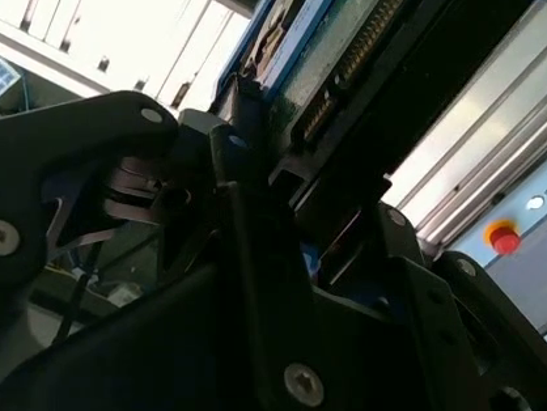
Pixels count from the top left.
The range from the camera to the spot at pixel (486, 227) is twenty-three inches.
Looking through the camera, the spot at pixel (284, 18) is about seven inches away.
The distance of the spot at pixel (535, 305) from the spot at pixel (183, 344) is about twenty-seven inches.
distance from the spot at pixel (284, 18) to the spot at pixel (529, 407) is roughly five inches
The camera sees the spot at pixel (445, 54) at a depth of four inches.
